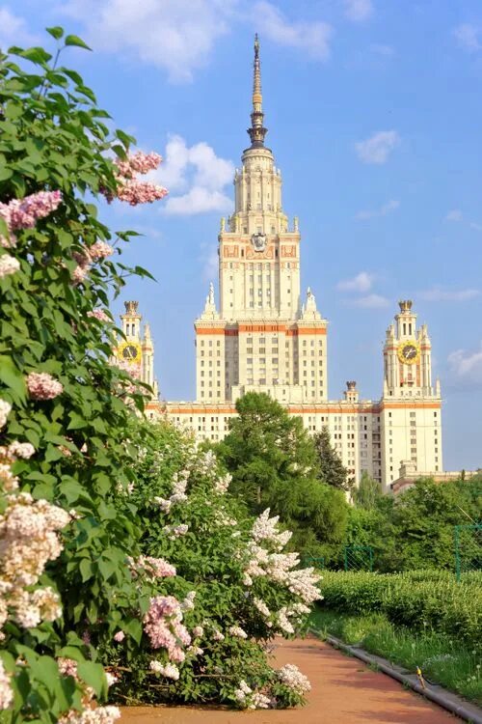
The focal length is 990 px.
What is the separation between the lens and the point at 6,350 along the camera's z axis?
221 inches

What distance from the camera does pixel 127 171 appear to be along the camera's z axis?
23.0ft

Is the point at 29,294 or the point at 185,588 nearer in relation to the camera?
the point at 29,294

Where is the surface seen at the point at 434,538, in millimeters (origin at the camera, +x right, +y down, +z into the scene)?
(6271, 5708, 32094)

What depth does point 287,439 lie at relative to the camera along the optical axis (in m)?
46.7

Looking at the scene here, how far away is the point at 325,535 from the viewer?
44625 mm

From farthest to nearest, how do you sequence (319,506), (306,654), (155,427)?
(319,506)
(306,654)
(155,427)

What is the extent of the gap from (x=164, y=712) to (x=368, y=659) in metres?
6.90

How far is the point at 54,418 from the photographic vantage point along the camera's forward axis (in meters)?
6.05

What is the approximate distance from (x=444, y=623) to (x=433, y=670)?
2.80 metres

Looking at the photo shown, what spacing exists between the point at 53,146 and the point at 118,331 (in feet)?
4.64

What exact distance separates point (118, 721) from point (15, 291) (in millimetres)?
7717

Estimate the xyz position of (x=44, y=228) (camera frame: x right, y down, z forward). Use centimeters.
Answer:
(-122, -83, 618)

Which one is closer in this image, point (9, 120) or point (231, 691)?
point (9, 120)

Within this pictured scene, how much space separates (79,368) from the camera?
20.7 ft

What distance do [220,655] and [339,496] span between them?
111ft

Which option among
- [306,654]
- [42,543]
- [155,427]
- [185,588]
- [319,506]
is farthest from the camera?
[319,506]

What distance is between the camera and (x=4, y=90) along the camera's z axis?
616 cm

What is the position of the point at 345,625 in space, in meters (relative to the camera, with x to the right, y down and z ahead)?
(2.50, 6.28, 23.66)

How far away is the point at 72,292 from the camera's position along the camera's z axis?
6.26 metres

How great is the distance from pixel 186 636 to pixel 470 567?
83.1 feet

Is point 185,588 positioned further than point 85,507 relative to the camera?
Yes

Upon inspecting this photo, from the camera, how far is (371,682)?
1575 cm
